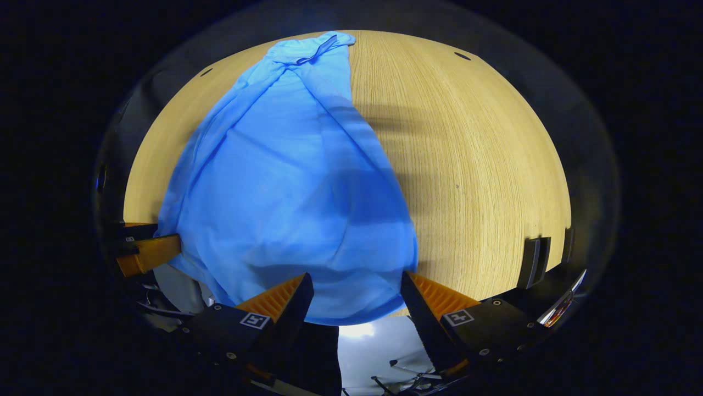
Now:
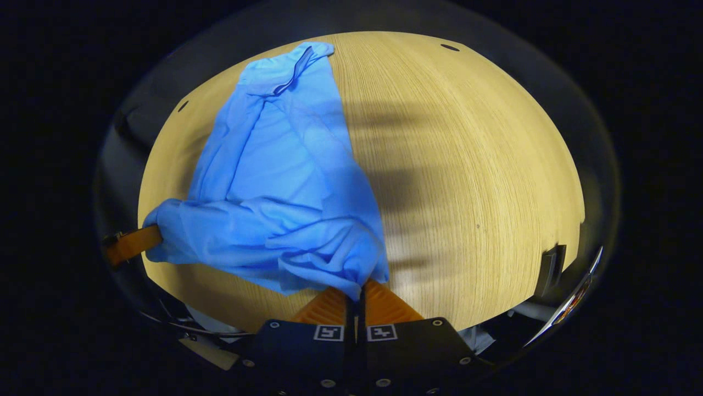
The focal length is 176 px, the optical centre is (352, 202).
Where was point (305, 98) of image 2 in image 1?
[322, 70]
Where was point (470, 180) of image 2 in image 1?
[452, 148]
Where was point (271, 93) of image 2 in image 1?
[294, 62]
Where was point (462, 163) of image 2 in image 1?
[446, 133]
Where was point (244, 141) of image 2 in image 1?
[260, 93]
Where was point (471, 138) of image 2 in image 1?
[458, 119]
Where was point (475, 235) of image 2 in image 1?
[454, 194]
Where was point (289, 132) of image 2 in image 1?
[302, 90]
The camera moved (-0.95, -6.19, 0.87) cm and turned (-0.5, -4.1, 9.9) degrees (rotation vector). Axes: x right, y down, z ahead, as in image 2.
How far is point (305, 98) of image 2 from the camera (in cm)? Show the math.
In image 1: (322, 70)
Lens distortion: too large to triangulate
Depth by eye ≈ 17.5 cm
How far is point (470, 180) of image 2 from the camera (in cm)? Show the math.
In image 1: (452, 148)
Lens distortion: too large to triangulate
Depth by eye ≈ 14.3 cm
